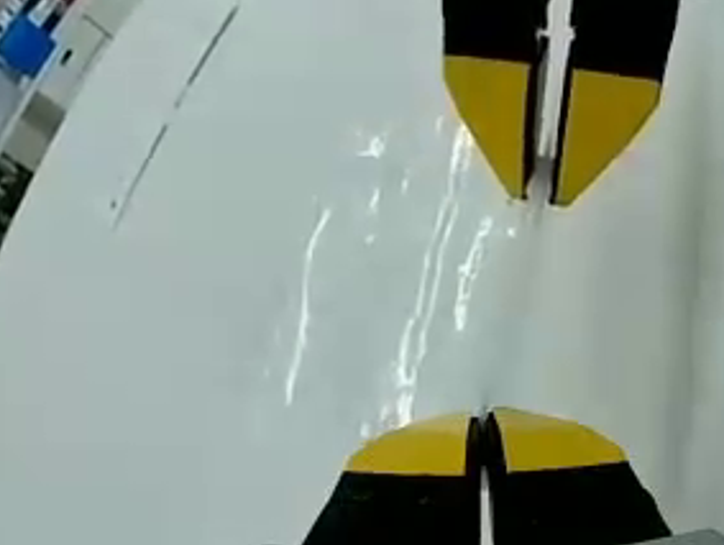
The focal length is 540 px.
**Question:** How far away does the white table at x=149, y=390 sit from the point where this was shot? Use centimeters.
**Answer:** 36.4

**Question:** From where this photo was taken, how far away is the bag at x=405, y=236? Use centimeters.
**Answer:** 26.8

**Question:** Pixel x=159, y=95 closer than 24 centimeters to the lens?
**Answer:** nope

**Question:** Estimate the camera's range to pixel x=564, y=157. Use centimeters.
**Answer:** 13.4

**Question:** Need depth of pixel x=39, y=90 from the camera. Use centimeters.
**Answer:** 189.3

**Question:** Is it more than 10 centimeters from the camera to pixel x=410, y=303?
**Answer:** yep

